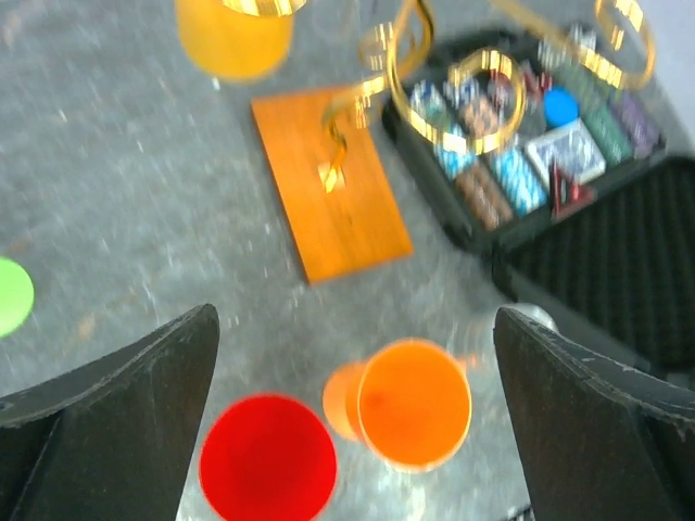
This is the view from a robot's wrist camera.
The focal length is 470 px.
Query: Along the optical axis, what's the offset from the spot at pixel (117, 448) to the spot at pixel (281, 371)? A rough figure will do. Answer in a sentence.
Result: The depth of the spot at pixel (281, 371) exceeds that of the spot at pixel (117, 448) by 374 mm.
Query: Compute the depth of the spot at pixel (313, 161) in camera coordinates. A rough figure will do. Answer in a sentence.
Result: The distance from the camera to the spot at pixel (313, 161) is 508 mm.
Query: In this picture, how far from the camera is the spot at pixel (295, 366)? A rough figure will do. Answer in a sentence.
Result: From where the picture was taken, the spot at pixel (295, 366) is about 467 mm away.
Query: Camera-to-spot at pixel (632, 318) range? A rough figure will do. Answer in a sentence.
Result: Along the camera's viewing axis, the spot at pixel (632, 318) is 416 mm out.
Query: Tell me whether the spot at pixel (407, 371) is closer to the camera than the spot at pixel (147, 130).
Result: Yes.
